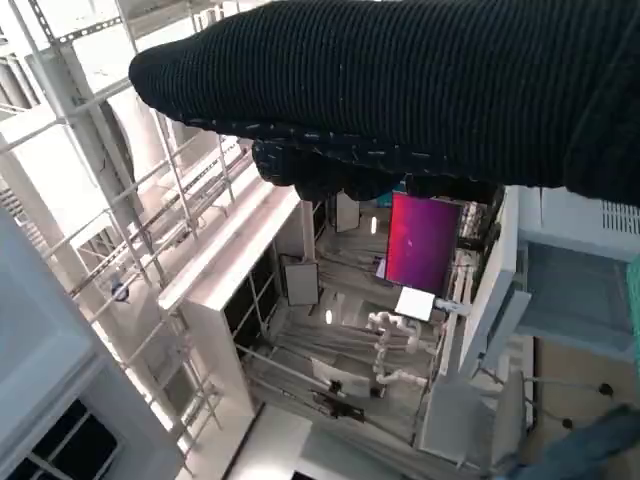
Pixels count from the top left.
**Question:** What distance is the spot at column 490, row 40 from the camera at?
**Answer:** 0.060 metres

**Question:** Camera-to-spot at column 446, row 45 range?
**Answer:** 0.062 metres

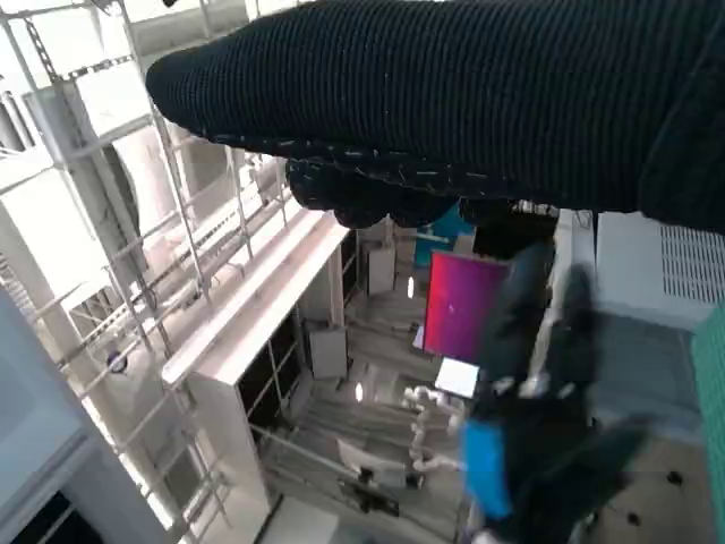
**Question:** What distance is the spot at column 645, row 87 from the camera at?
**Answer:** 0.054 metres

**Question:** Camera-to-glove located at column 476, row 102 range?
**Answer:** 0.062 metres

